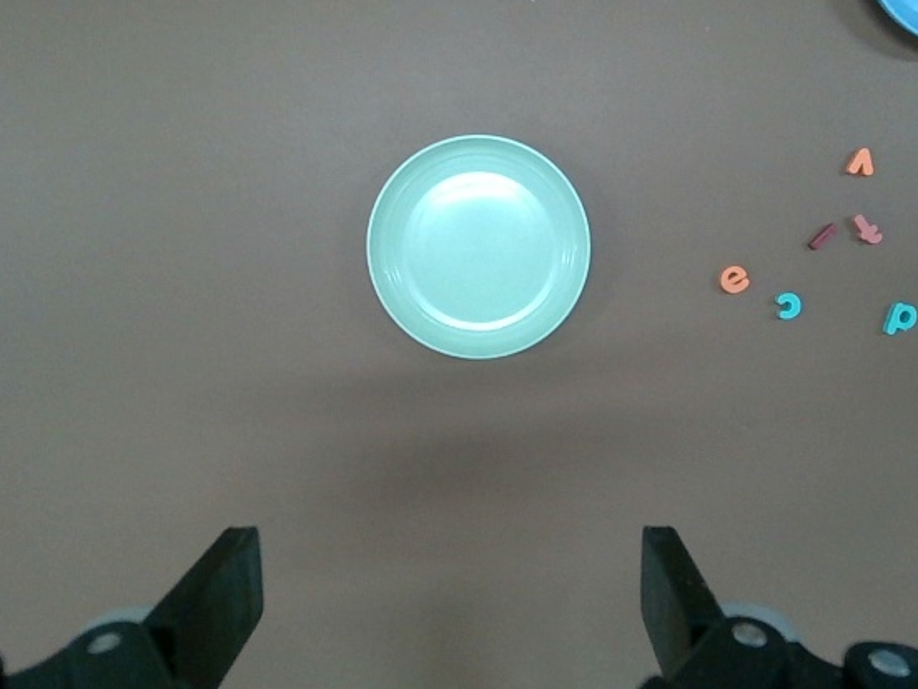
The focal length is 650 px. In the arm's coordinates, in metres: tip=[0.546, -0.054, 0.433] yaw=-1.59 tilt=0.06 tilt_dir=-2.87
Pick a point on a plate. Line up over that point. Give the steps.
Plate: pixel (479, 247)
Spot straight below the gripper: (474, 295)
Gap right in the image ≈ 0.005 m
Gap up in the image ≈ 0.044 m
Image right, in the arm's axes = (cos(yaw), sin(yaw)) = (cos(-1.59), sin(-1.59)) = (-0.019, -1.000)
Image up, in the arm's axes = (-sin(yaw), cos(yaw)) = (1.000, -0.019)
Move = gap right × image right + gap up × image up = 0.005 × (-0.019, -1.000) + 0.044 × (1.000, -0.019) = (0.044, -0.006) m
New position = tip + move = (0.546, -0.054) + (0.044, -0.006) = (0.590, -0.060) m
Distance to move = √(0.044² + (-0.006)²) = 0.044 m
Lined up already (within 0.02 m)? 0.044 ≥ 0.02, so no
